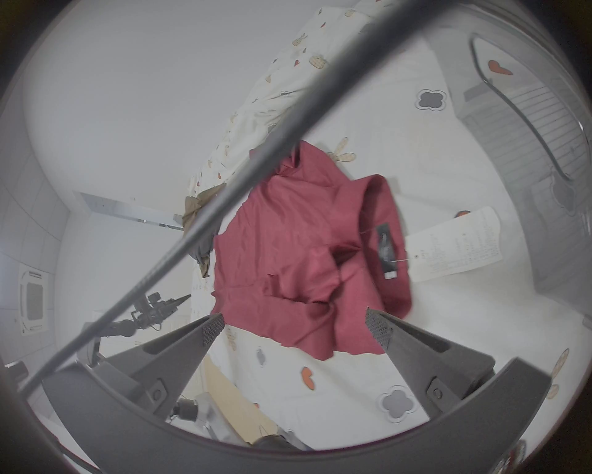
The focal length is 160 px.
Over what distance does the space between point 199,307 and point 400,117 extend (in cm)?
111.7

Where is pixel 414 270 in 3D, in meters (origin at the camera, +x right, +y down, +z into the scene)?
(0.120, 0.033, 0.136)

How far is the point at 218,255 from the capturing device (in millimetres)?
596

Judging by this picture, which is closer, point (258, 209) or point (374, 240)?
point (374, 240)

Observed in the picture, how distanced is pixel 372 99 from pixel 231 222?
51.4 centimetres

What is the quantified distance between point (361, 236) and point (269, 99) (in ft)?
1.641

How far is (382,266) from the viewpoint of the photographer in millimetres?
155

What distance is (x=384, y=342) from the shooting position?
7.0cm

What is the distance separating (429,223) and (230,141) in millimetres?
766

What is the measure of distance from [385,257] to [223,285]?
0.519 m

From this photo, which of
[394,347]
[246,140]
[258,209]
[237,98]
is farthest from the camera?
[237,98]

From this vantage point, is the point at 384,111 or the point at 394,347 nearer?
the point at 394,347

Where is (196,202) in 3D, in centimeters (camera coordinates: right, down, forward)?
(-49.3, -17.2, 70.8)

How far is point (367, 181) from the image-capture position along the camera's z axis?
0.529 feet

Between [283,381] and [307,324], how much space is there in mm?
182

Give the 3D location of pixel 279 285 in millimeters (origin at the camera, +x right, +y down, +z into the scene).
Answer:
(-26, 77, 248)

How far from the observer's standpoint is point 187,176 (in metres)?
1.312

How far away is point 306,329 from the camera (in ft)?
0.556

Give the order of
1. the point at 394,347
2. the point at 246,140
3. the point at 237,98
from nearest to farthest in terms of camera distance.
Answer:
the point at 394,347 → the point at 246,140 → the point at 237,98

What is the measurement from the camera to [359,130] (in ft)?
0.709

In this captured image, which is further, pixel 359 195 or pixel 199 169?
pixel 199 169

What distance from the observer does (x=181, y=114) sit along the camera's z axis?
74.5 cm

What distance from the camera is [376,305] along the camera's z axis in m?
0.136
